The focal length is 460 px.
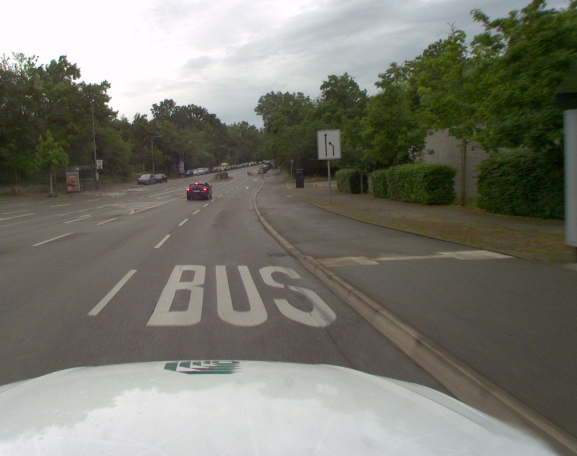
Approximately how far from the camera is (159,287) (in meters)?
6.98

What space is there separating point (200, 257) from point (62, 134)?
47324 millimetres

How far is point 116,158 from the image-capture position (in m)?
66.2

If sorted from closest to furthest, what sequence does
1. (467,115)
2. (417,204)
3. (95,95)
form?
1. (467,115)
2. (417,204)
3. (95,95)

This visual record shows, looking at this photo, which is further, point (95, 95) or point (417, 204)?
point (95, 95)

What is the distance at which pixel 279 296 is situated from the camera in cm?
676

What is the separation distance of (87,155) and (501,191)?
1938 inches

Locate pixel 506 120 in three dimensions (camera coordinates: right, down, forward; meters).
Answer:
(4.73, -2.43, 11.44)

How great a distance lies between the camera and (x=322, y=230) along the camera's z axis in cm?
1458

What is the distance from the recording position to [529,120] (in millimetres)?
11070

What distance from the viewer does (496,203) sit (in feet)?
53.6

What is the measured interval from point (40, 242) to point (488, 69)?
39.2ft

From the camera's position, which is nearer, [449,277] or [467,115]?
[449,277]

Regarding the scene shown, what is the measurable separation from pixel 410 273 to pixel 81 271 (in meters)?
5.57

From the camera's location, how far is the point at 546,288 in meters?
6.36

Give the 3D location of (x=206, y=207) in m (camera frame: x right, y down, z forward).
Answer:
(-5.37, -1.23, 28.68)

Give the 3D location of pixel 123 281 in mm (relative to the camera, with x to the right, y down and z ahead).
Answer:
(-2730, 881, 7242)

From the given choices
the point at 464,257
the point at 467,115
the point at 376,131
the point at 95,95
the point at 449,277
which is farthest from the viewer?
the point at 95,95

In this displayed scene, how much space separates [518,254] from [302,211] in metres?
15.0

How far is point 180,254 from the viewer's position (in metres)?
10.3

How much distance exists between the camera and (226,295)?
6.59 meters

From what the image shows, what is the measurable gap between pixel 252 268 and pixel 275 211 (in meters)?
15.0

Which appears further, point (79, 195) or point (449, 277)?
point (79, 195)
